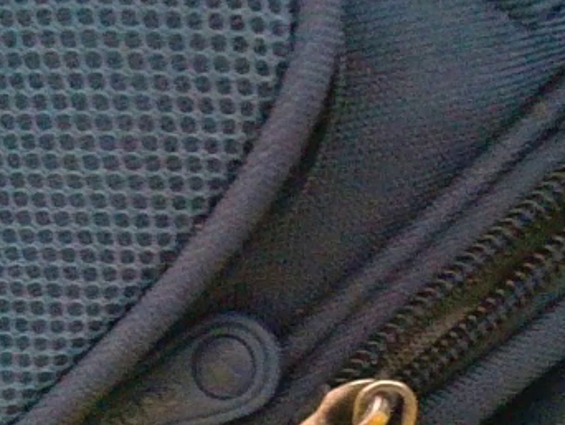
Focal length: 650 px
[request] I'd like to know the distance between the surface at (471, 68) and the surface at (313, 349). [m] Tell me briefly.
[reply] Somewhere around 0.042 metres.
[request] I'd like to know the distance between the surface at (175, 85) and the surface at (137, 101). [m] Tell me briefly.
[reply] Somewhere around 0.005 metres.
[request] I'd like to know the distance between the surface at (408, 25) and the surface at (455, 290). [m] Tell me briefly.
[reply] Somewhere around 0.034 metres.
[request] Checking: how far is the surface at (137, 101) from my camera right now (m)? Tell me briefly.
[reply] Looks like 0.075 metres.
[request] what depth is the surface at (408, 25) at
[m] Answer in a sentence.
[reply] It's 0.081 metres away.
